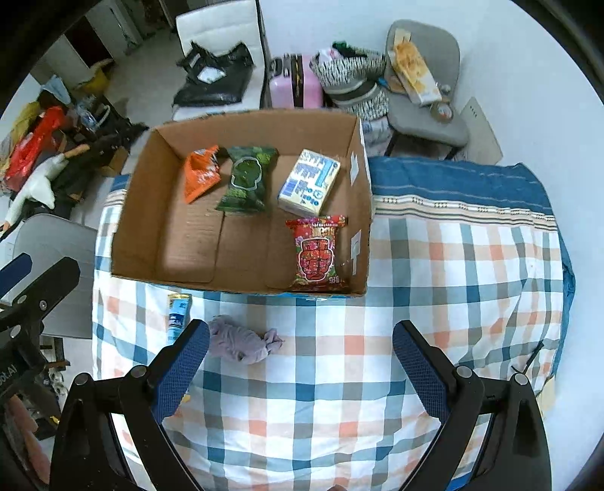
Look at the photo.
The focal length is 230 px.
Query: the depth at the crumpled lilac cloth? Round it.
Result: 29 centimeters
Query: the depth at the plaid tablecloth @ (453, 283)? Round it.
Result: 32 centimeters
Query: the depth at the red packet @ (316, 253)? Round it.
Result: 31 centimeters
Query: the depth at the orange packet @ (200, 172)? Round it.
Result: 33 centimeters
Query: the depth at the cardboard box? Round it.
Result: 28 centimeters
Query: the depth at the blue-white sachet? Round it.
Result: 32 centimeters
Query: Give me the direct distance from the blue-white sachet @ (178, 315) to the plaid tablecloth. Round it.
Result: 44 centimeters
